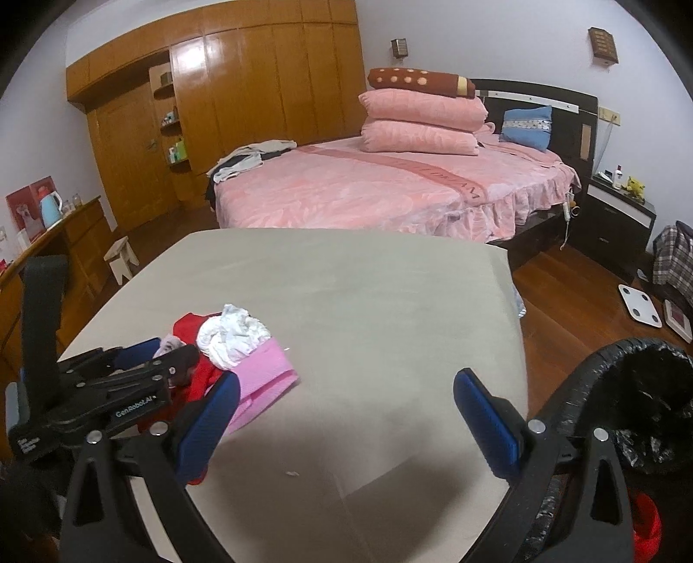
Question: How far would I have to move to get from the tall wooden wardrobe seen at (243, 100) to the brown dotted bolster seen at (418, 82) in a straight line?
[a] 3.5 feet
[b] 32.3 feet
[c] 15.4 feet
[d] 7.4 feet
Answer: d

Question: How far would I have to move to get from the small stool seen at (122, 258) to the blue cushion seen at (526, 124) in a straight line?
[a] 5.6 feet
[b] 9.7 feet
Answer: b

Question: How far would I have to move to get from the double bed seen at (390, 191) to point (142, 154) in a straight line?
[a] 11.1 feet
[b] 5.8 feet
[c] 21.2 feet
[d] 3.1 feet
Answer: a

Question: How far would I have to move to get from point (285, 84) to point (247, 122) in a straight line?
[a] 1.1 feet
[b] 2.1 feet
Answer: b

Question: How far would I have to move to get from point (338, 393) to point (303, 121) in a straight line?
[a] 7.7 feet
[b] 10.9 feet
Answer: b

Question: How far would I have to move to get from point (213, 145) to point (455, 298) in a straight line?
[a] 39.7 feet
[b] 5.1 feet
[c] 20.0 feet
[d] 10.1 feet
Answer: d

Question: Depth to the small stool seen at (122, 258), please.
[a] 1.6 feet
[b] 3.2 feet
[c] 2.2 feet
[d] 4.6 feet
Answer: d

